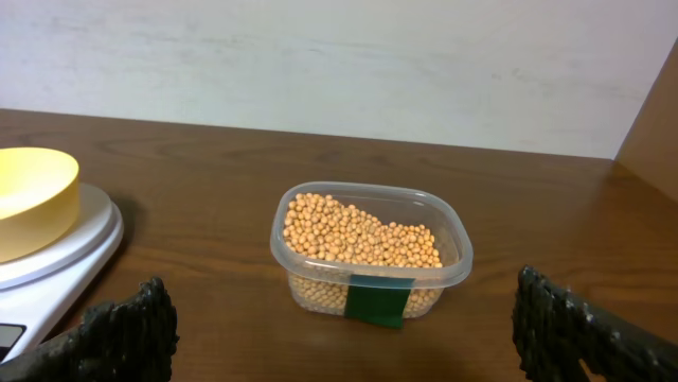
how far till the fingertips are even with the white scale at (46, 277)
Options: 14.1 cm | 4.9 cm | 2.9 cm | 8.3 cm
14.1 cm
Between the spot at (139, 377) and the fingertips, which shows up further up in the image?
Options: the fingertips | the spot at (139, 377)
the fingertips
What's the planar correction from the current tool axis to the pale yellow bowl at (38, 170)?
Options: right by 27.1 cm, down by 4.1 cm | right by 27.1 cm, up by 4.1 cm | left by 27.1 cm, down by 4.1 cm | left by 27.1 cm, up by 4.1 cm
left by 27.1 cm, down by 4.1 cm
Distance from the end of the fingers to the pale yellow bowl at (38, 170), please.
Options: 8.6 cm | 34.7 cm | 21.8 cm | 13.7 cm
34.7 cm
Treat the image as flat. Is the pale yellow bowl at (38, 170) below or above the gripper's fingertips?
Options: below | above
above
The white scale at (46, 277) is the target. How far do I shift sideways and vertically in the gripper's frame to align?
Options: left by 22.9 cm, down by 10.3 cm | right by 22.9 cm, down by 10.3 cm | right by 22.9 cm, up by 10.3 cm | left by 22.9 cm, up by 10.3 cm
left by 22.9 cm, down by 10.3 cm
